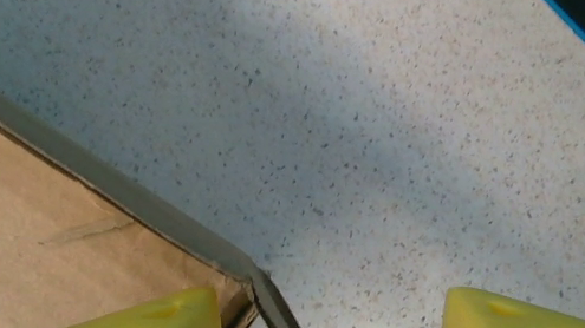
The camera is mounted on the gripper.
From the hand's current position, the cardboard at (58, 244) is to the left.
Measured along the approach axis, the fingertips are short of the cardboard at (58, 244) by 3.1 centimeters.
